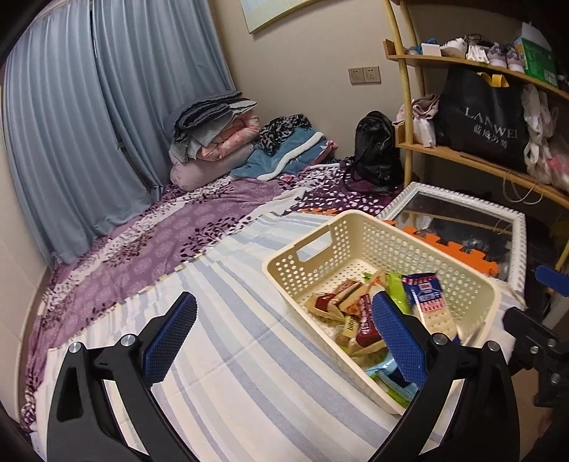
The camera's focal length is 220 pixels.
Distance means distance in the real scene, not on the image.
The segment joining the spot at pixel (x=115, y=295) and the spot at pixel (x=97, y=215) has a length of 85 centimetres.
The camera sees the spot at pixel (x=296, y=118) at a depth of 125 centimetres.
The picture puts the spot at pixel (x=379, y=124) at a depth of 77 centimetres.
The spot at pixel (x=97, y=215) and the spot at pixel (x=115, y=295) differ in depth, and the closer of them is the spot at pixel (x=115, y=295).
Seen from the camera, of the spot at pixel (x=116, y=200) and the spot at pixel (x=255, y=311) the further one is the spot at pixel (x=116, y=200).
